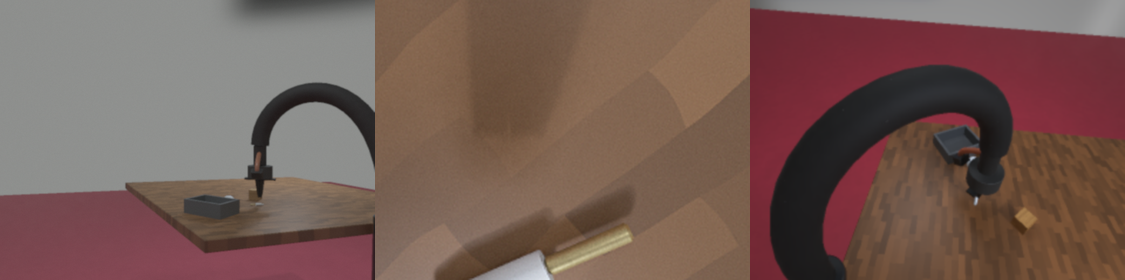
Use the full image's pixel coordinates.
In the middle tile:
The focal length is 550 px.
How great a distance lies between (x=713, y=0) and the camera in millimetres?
102

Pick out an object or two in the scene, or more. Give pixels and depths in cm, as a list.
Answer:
- plug (521, 277): 10.6 cm

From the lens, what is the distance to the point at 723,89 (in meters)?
0.107

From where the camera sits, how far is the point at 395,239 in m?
0.108

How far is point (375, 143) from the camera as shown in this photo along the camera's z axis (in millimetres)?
101
